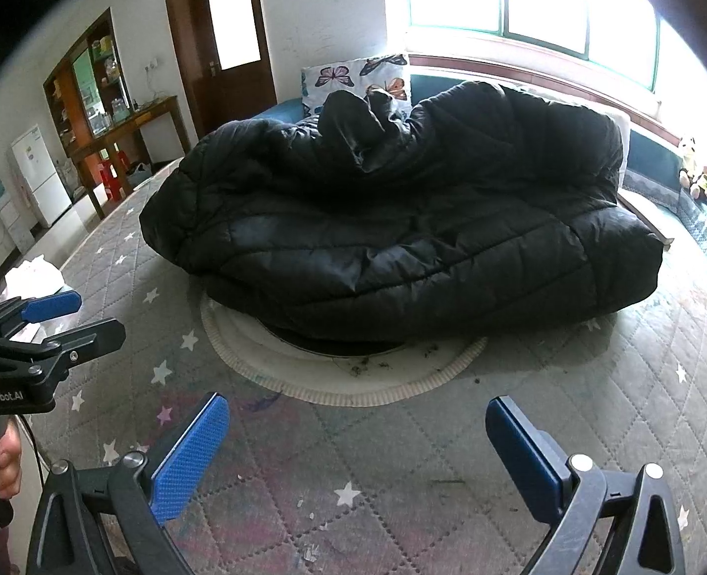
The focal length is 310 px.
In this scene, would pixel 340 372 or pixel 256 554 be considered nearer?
pixel 256 554

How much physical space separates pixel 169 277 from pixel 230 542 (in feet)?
0.899

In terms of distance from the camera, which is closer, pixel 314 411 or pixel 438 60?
pixel 314 411

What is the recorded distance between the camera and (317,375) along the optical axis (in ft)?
0.680

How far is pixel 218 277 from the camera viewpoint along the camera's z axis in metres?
0.200

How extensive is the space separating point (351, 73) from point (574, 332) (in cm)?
153.1

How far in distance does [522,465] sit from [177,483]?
0.331 ft

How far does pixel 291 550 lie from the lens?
12.2 cm

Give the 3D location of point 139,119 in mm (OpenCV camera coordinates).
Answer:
(-1492, -1201, 1487)

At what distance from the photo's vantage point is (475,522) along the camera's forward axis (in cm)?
12.6

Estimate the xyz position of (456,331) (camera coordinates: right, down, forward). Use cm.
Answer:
(7.0, 3.0, 19.6)

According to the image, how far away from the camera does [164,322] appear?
25.0 cm

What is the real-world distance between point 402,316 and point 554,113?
239 mm

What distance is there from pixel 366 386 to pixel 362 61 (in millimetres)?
1559

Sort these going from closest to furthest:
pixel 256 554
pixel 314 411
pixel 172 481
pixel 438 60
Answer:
pixel 172 481, pixel 256 554, pixel 314 411, pixel 438 60

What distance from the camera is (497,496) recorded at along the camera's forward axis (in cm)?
13.4

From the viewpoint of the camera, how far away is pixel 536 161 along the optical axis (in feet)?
0.745

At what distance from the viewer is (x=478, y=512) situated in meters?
0.130

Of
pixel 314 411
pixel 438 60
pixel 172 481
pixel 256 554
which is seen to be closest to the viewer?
pixel 172 481

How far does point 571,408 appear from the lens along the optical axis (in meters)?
0.164

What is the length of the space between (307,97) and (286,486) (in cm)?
165.8

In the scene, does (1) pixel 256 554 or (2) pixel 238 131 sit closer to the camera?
(1) pixel 256 554

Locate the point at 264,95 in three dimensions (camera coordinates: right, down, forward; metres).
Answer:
(-0.562, -1.231, 1.596)
